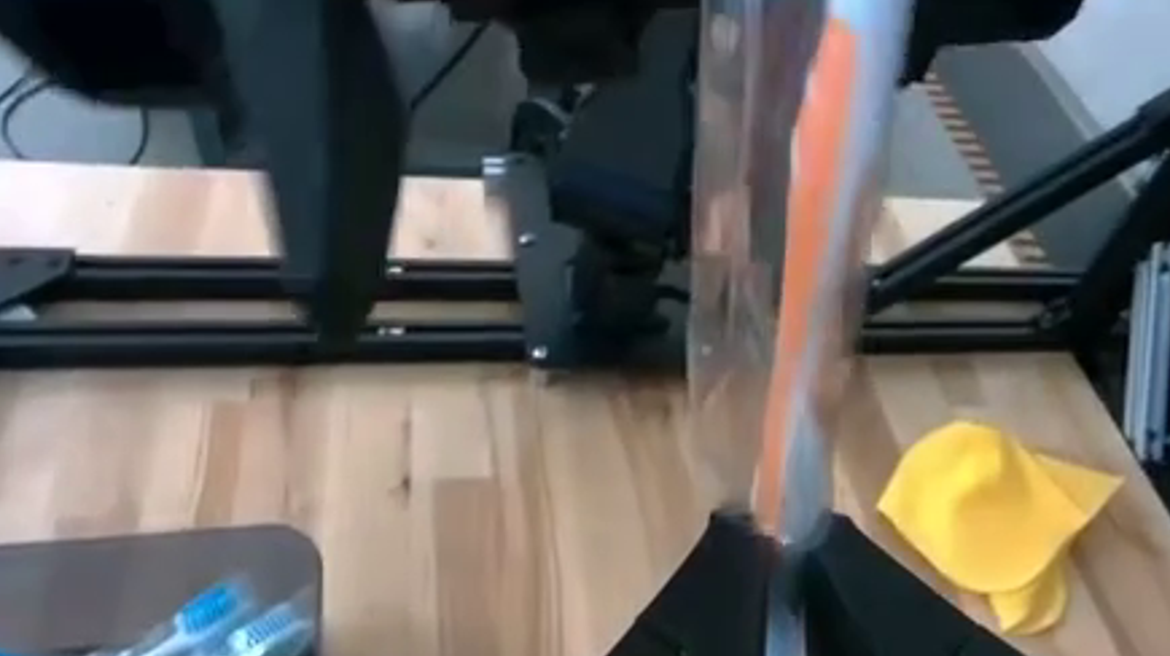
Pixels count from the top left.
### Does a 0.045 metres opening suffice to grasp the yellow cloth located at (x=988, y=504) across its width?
no

